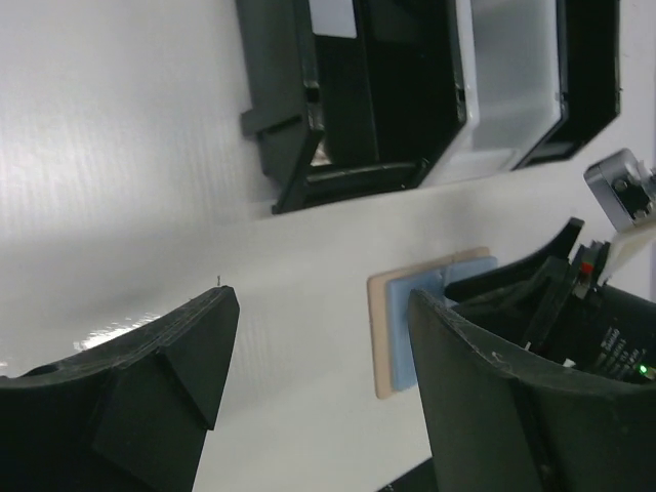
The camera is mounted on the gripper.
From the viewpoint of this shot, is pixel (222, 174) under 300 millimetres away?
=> yes
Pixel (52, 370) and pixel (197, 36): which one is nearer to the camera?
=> pixel (52, 370)
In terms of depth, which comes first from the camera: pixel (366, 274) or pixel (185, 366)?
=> pixel (185, 366)
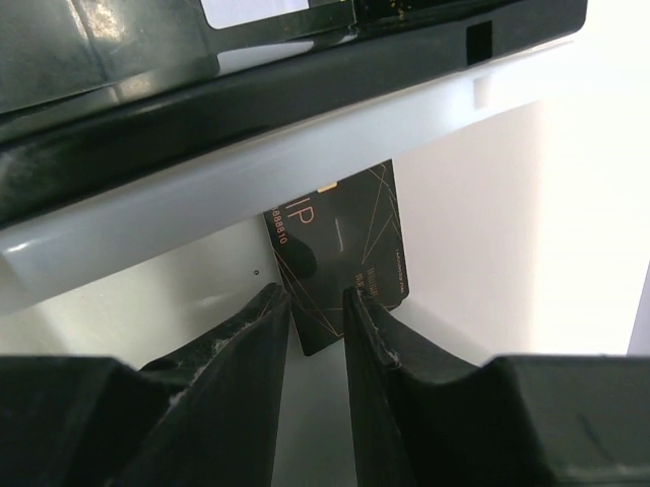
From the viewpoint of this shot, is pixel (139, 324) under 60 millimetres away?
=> no
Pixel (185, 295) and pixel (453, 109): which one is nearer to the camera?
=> pixel (453, 109)
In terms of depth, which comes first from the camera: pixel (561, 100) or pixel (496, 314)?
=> pixel (561, 100)
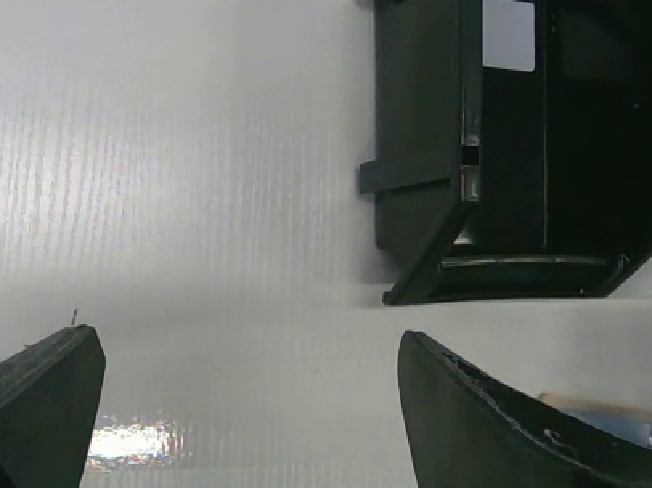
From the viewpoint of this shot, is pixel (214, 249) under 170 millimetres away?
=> no
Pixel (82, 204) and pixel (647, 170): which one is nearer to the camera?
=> pixel (82, 204)
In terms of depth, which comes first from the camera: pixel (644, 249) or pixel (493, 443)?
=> pixel (493, 443)
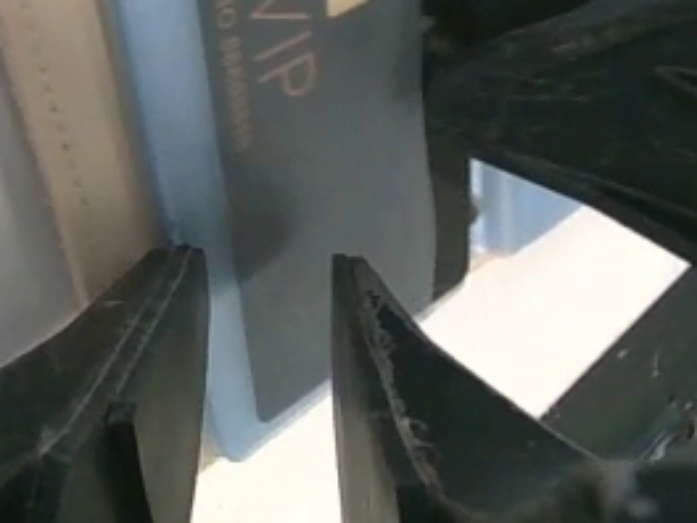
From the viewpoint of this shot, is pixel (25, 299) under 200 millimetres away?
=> yes
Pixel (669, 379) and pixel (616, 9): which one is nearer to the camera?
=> pixel (616, 9)
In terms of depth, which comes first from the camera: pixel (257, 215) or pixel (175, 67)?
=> pixel (175, 67)
